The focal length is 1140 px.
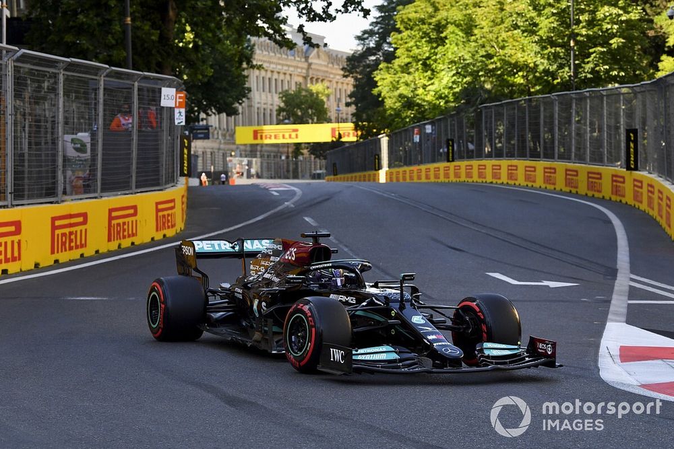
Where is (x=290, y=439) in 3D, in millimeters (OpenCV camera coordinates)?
(-244, 1137, 6016)

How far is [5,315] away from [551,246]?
1095cm

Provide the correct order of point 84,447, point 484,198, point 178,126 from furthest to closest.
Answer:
point 484,198
point 178,126
point 84,447

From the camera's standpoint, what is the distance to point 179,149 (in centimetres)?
2708

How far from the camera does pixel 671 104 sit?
22641 mm

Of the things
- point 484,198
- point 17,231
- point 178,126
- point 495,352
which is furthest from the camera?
point 484,198

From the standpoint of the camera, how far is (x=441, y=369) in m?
7.54

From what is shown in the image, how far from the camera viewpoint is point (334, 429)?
6266 mm

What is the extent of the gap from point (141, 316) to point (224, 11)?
2254 cm

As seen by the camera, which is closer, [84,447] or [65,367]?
[84,447]

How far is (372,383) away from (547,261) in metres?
10.3

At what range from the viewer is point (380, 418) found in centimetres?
656

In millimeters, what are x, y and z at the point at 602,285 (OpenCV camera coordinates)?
(3476, 795, 14914)

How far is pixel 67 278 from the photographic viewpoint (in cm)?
1516

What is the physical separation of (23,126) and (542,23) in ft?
123

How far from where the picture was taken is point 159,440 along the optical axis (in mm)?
5984

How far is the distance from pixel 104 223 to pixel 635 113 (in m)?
15.4

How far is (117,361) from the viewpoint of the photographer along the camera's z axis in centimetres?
866

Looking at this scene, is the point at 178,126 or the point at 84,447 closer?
the point at 84,447

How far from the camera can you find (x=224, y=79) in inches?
2137

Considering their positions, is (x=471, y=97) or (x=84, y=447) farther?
(x=471, y=97)

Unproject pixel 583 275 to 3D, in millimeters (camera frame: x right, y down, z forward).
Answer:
(3457, 719, 15969)

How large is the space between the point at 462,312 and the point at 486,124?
38.3 metres
